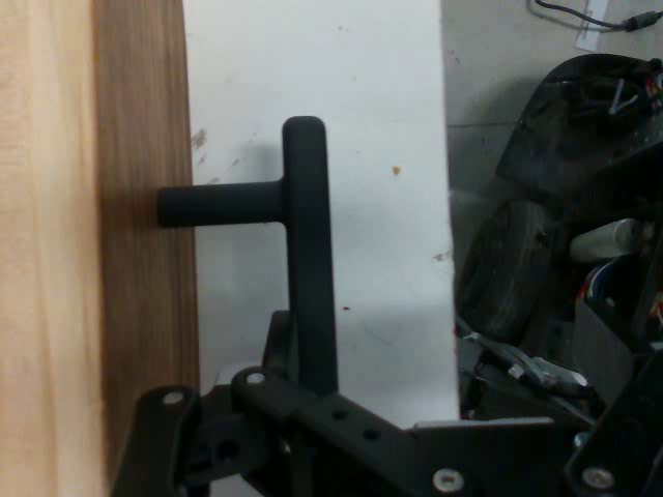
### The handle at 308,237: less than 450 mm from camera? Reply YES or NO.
YES

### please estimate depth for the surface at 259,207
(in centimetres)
19.0 cm

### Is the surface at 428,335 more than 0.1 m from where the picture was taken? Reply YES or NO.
YES

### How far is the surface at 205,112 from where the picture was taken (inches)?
10.6 in

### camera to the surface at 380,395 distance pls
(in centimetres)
25.9 cm

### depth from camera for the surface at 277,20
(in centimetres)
27.1 cm

